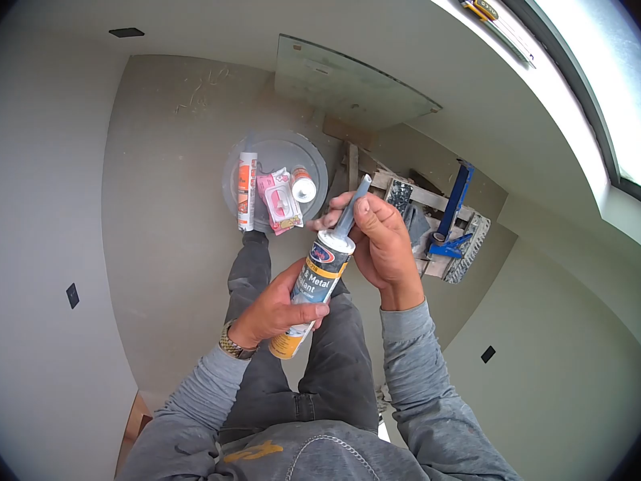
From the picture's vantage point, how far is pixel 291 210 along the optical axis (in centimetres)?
66.4

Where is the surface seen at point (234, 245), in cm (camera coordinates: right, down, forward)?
(-42.2, 2.4, 116.4)

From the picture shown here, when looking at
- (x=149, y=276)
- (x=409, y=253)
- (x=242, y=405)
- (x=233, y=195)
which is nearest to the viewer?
(x=409, y=253)

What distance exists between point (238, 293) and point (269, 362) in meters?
0.221

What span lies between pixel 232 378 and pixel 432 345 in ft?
0.978

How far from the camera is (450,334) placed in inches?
65.16

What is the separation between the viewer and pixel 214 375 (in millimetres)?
296

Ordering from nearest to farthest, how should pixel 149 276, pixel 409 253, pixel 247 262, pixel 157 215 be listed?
pixel 409 253, pixel 247 262, pixel 157 215, pixel 149 276

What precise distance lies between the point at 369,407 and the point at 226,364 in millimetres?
375

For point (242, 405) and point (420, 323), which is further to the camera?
point (242, 405)

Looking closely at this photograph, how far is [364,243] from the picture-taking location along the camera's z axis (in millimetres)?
313

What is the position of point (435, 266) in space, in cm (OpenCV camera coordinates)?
(36.1, 8.2, 71.2)

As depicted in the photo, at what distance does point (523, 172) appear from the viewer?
1000 millimetres

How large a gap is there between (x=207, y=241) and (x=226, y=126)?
21.86 inches

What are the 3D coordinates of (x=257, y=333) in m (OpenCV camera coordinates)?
(-0.085, 0.127, 0.311)

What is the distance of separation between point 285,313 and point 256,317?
0.043 meters

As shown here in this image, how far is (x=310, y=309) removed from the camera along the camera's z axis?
0.295 m

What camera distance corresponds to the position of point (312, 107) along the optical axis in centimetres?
85.7

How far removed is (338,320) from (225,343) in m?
0.415

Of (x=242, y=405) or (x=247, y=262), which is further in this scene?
(x=247, y=262)

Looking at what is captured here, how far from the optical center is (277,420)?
1.302ft

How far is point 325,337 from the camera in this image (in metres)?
0.635

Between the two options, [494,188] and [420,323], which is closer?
[420,323]
